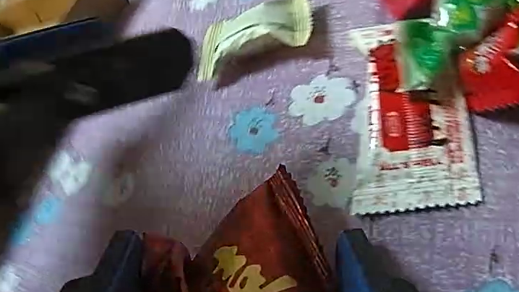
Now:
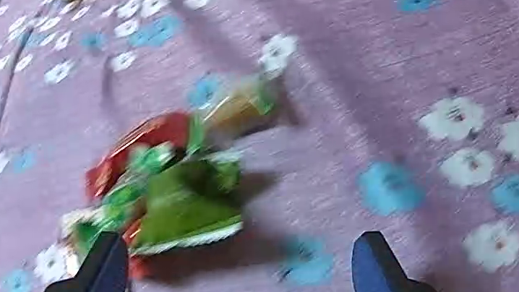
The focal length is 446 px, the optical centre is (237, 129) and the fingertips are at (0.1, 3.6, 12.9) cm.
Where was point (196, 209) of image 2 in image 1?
out of view
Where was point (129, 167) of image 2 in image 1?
out of view
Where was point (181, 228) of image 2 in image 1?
out of view
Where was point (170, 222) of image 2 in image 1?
out of view
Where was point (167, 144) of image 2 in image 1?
out of view
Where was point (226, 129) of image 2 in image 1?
out of view
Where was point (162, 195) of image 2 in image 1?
out of view
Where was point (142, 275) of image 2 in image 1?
[491, 112]
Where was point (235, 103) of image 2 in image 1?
out of view
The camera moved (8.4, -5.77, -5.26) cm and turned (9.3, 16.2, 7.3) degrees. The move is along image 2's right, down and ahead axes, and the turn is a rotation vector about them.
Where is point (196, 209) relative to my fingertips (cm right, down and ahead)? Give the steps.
Match in image 1: out of view, so can't triangulate
Estimated depth ≈ 16.0 cm
Right of the camera = (x − centre x) × depth / focal length = (196 − 237) × 16.0 / 446 = -1.5 cm
Down from the camera = (y − centre y) × depth / focal length = (209 − 129) × 16.0 / 446 = 2.9 cm
Offset = (right, down, depth) − fingertips = (-1.5, 2.9, 16.0) − (0.1, 3.6, 12.9) = (-1.6, -0.7, 3.1) cm
If I closed now, would that point be between the fingertips? no
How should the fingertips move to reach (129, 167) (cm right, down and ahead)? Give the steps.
Match in image 1: out of view, so can't triangulate
Estimated depth ≈ 21.3 cm
Right of the camera ≈ -5.3 cm
Down from the camera ≈ 1.9 cm
Offset = (right, down, depth) − fingertips = (-5.3, 1.9, 21.3) − (0.1, 3.6, 12.9) = (-5.4, -1.7, 8.4) cm
If I closed now, would that point be between the fingertips? no
